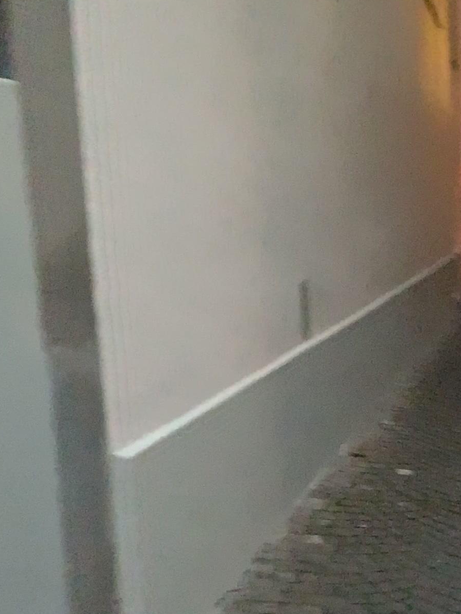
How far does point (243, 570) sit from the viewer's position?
2.94m

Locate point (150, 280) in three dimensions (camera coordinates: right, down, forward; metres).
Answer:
(-0.24, -0.08, 2.47)

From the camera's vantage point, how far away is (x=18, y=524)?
74.5 inches

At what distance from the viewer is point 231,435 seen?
9.90 feet

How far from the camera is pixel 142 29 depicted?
8.02 feet

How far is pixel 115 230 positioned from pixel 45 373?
481mm

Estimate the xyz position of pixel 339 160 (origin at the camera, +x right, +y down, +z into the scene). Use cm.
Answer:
(64, -86, 481)

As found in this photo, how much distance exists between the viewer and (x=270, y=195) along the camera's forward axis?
11.8ft

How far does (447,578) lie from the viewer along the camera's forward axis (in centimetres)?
287

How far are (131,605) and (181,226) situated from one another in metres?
1.17

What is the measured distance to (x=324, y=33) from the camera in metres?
4.49

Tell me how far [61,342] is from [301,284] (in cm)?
217

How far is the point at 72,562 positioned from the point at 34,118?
110cm

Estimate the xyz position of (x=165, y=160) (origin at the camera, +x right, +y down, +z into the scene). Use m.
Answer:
(-0.20, -0.46, 2.59)

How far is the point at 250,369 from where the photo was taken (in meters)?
3.29

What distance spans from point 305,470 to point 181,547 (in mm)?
1422

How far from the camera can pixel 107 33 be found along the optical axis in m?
2.24
